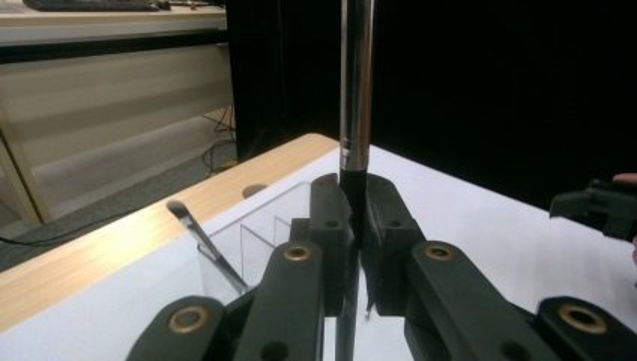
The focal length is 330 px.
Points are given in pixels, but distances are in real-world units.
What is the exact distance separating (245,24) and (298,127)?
1.537 ft

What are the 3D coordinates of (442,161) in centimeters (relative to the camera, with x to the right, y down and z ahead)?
(40.4, -5.9, 105.4)

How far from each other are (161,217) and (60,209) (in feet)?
4.138

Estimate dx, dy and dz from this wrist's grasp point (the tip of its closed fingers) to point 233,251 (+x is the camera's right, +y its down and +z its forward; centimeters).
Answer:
(-7.9, 5.2, 15.1)

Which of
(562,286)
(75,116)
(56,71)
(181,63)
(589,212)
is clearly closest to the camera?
(589,212)

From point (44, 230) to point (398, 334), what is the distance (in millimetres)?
1487

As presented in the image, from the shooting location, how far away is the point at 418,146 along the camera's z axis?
1.094 metres

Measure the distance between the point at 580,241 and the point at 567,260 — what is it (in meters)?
0.060

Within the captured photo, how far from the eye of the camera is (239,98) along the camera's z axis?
1401 millimetres

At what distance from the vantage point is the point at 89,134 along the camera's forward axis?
1.268 metres

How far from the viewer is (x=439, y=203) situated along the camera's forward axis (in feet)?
1.629

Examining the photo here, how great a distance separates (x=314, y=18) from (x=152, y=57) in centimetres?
70.7

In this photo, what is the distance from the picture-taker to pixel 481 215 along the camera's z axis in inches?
18.91

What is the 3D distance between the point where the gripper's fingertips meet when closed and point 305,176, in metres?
0.407

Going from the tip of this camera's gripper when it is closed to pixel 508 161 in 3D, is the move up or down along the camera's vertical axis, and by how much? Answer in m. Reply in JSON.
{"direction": "up", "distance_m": 0.058}

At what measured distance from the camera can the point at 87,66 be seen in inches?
46.27

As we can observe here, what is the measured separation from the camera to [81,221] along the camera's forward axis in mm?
1322

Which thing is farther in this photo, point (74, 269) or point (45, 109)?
point (45, 109)

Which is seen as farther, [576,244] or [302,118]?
[302,118]

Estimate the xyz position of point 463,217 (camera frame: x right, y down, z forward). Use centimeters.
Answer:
(21.3, 5.5, 47.3)

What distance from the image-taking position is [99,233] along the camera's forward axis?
1.293ft

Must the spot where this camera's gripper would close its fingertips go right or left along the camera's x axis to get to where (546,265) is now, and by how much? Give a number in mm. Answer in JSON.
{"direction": "right", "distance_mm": 275}

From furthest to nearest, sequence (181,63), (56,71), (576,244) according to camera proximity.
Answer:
(181,63)
(56,71)
(576,244)

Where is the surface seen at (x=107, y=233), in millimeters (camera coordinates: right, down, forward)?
(-258, 66, 395)

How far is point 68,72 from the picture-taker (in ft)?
3.720

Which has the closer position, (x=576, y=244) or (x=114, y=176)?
(x=576, y=244)

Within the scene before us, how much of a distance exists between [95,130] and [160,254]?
120.3 centimetres
